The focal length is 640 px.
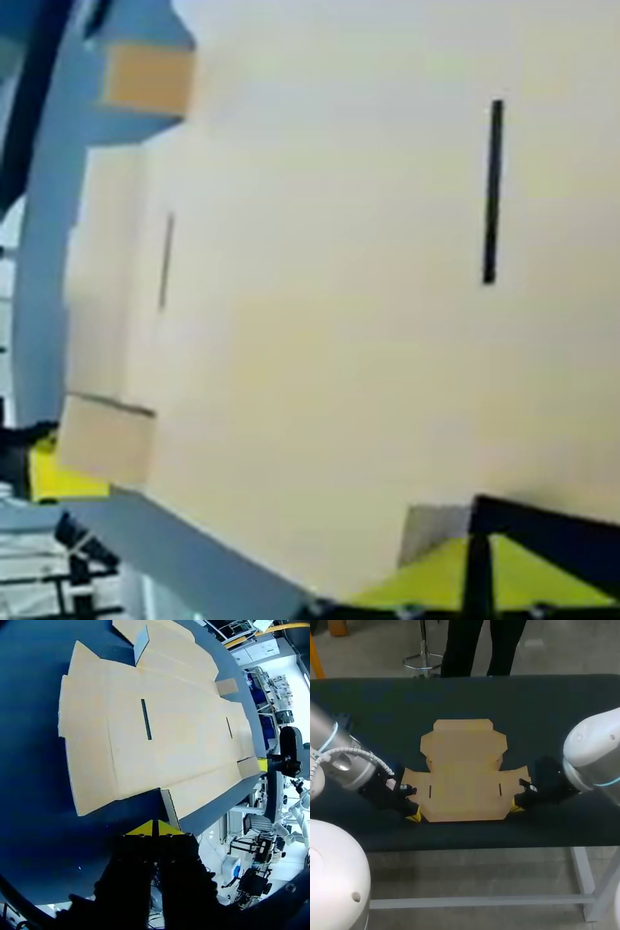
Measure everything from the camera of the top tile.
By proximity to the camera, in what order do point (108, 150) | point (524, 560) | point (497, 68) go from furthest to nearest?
point (108, 150) > point (497, 68) > point (524, 560)

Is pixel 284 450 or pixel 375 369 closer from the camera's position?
pixel 375 369

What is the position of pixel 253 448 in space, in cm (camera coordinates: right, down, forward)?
(-2.0, 4.6, 21.2)

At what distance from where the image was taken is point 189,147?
28.8cm

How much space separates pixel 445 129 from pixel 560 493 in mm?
92

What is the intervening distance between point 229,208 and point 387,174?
0.302 ft

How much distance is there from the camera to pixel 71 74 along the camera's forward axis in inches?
24.44

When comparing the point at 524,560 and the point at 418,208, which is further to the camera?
the point at 418,208

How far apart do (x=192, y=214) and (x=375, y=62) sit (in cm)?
12.0

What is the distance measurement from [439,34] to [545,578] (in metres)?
0.14

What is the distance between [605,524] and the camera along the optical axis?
0.348 feet

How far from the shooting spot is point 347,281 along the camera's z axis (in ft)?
0.59

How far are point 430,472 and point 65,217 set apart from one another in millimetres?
450

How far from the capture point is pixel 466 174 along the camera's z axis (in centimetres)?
14.6

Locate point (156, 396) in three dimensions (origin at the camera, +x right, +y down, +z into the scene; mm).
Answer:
(-72, 39, 287)

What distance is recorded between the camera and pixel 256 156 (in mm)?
233

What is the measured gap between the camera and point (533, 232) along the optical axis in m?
0.13

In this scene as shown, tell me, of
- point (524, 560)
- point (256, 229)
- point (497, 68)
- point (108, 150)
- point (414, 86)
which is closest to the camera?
point (524, 560)

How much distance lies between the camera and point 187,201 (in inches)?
11.05

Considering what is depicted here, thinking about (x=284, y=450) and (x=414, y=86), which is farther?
(x=284, y=450)

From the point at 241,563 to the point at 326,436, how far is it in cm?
7.9

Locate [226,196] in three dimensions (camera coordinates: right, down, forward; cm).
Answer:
(-3.4, -4.4, 25.0)

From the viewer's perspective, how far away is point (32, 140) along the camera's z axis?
4.101 ft
